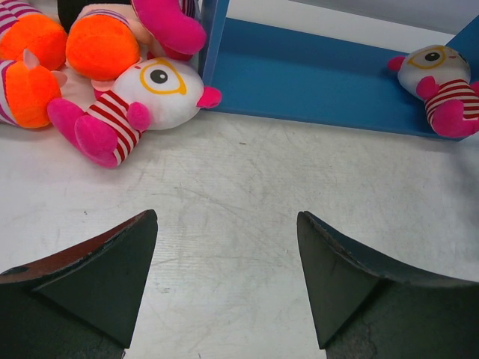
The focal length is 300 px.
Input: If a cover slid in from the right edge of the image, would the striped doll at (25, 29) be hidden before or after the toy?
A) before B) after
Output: B
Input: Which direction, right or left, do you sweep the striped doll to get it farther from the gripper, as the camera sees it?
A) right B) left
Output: B
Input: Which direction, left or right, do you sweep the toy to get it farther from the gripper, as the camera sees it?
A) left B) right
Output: A
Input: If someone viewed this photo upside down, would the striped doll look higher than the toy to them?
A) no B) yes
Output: A
